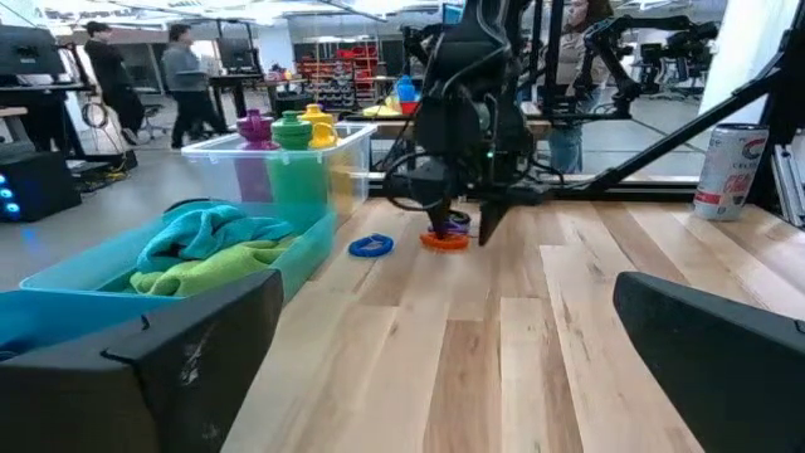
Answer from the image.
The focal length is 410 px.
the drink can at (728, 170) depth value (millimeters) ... 626
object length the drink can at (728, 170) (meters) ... 0.149
